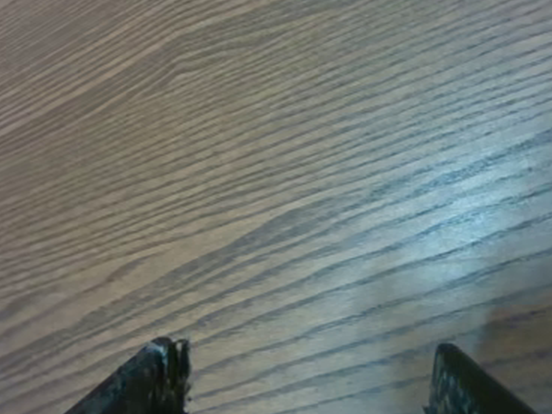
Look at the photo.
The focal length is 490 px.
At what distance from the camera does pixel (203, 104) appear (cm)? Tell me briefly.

The range from the camera to pixel (203, 104) is 23.1 cm.

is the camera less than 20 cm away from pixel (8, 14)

No.

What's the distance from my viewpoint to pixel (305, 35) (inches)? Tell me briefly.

The range from the camera to pixel (305, 35) is 8.3 in.

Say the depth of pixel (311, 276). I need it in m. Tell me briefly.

The distance between the lens and pixel (311, 276) is 0.198 m.

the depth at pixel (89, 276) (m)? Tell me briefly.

From the viewpoint of this photo, pixel (89, 276) is 0.249 m away.

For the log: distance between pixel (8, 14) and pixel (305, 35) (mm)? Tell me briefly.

distance from pixel (8, 14) to pixel (305, 35) is roughly 202 mm

